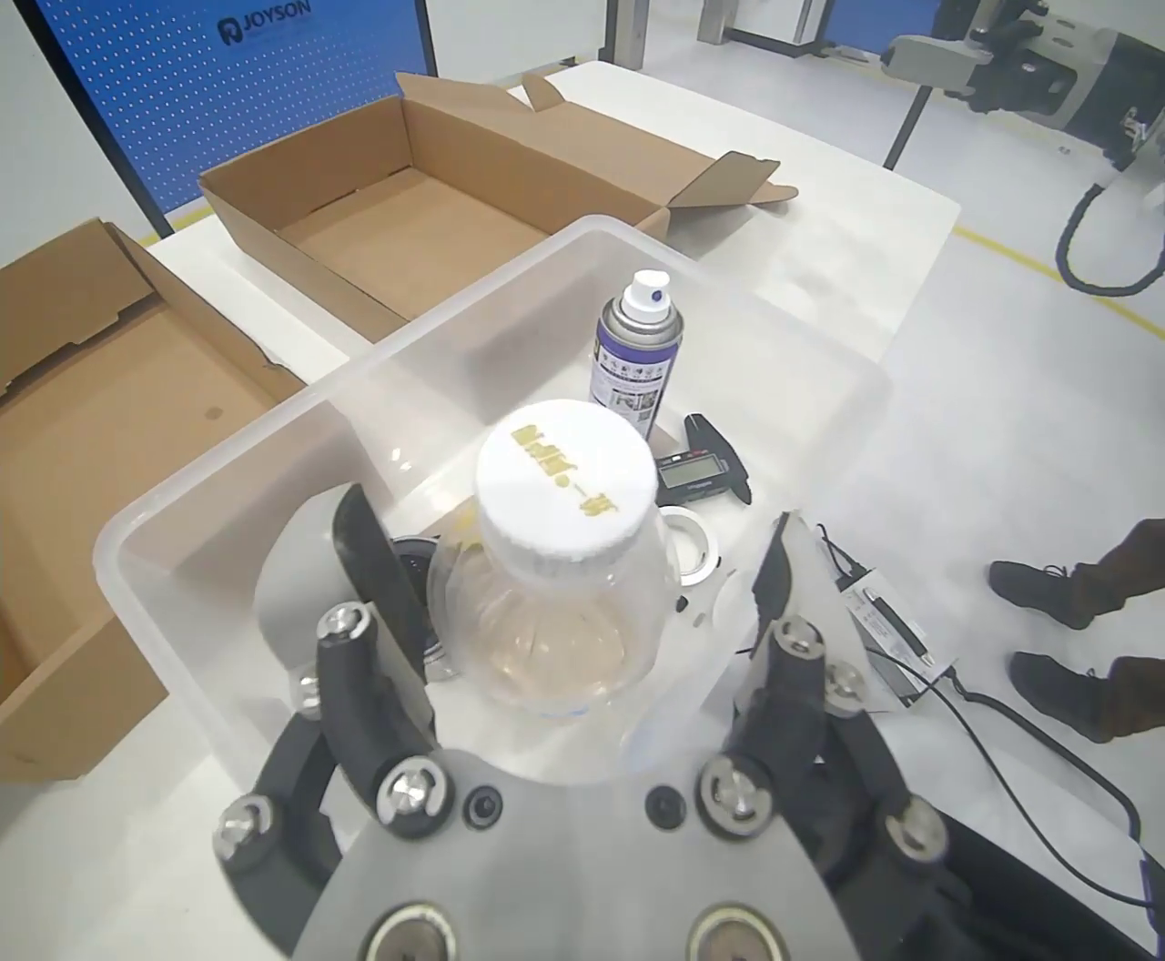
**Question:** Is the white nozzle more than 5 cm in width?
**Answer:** no

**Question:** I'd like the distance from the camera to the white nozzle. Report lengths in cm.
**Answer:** around 20.3 cm

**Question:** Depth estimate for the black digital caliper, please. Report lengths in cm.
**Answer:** around 27.6 cm

